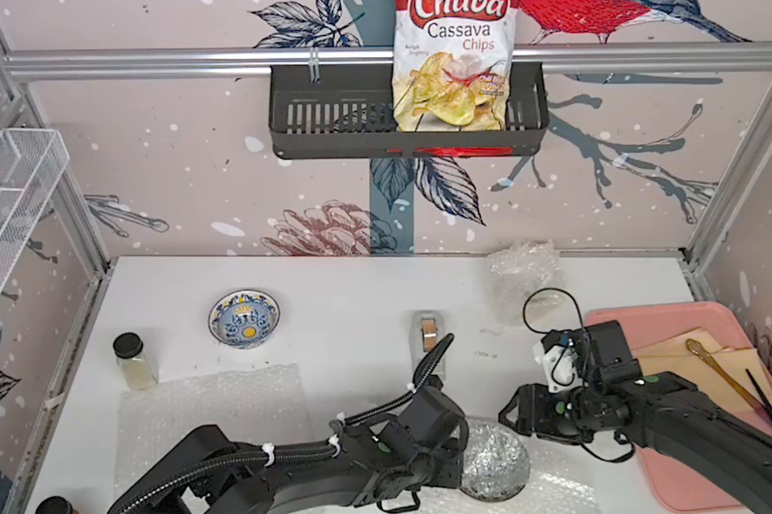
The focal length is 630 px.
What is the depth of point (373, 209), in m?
1.210
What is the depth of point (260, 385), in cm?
104.1
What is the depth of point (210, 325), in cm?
106.8
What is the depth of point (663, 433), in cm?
61.7
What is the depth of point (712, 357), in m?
1.066
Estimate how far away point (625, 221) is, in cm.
121.7
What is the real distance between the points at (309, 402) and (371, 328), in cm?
17.7
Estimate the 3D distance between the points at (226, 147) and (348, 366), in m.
0.438
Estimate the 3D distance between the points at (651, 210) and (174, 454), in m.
1.031
